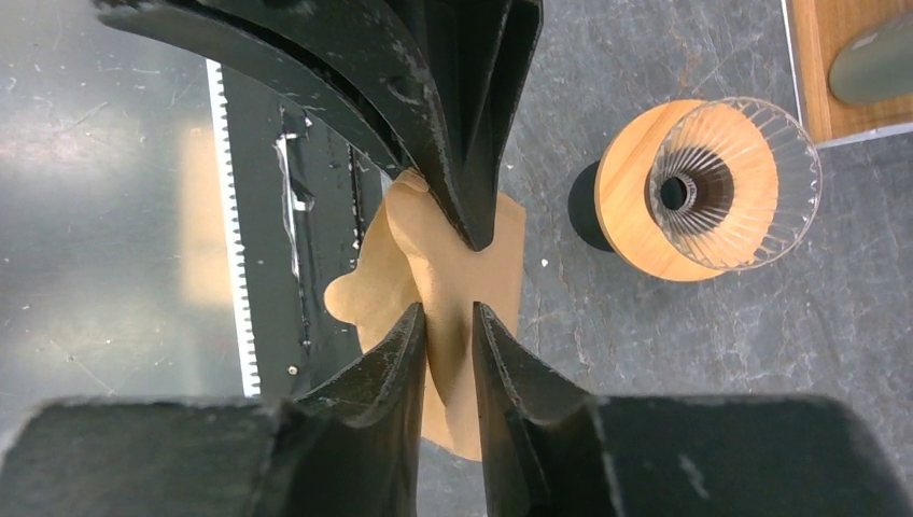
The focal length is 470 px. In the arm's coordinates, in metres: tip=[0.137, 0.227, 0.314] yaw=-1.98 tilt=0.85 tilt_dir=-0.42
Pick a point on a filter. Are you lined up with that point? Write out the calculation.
Filter: pixel (378, 284)
Spot straight below the gripper: (448, 314)
Error right in the picture ≈ -0.019 m
Error up in the picture ≈ 0.011 m
Picture right, in the arm's axes = (cos(yaw), sin(yaw)) = (cos(-1.98), sin(-1.98)) = (-0.398, -0.917)
Picture up, in the arm's axes = (-sin(yaw), cos(yaw)) = (0.917, -0.398)
Move = error right * picture right + error up * picture up = -0.019 * (-0.398, -0.917) + 0.011 * (0.917, -0.398) = (0.018, 0.013) m
Goal = tip + move = (0.137, 0.227) + (0.018, 0.013) = (0.155, 0.240) m
Distance to move = sqrt(0.018^2 + 0.013^2) = 0.022 m
Lined up (within 0.02 m)? 0.022 >= 0.02, so no
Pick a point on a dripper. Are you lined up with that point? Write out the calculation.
Dripper: pixel (630, 206)
Spot straight below the gripper: (448, 314)
Error right in the picture ≈ 0.121 m
Error up in the picture ≈ 0.047 m
Picture right, in the arm's axes = (cos(yaw), sin(yaw)) = (cos(-1.98), sin(-1.98)) = (-0.398, -0.917)
Picture up, in the arm's axes = (-sin(yaw), cos(yaw)) = (0.917, -0.398)
Move = error right * picture right + error up * picture up = 0.121 * (-0.398, -0.917) + 0.047 * (0.917, -0.398) = (-0.005, -0.130) m
Goal = tip + move = (0.137, 0.227) + (-0.005, -0.130) = (0.132, 0.097) m
Distance to move = sqrt((-0.005)^2 + (-0.130)^2) = 0.130 m
Lined up (within 0.02 m)? 0.130 >= 0.02, so no
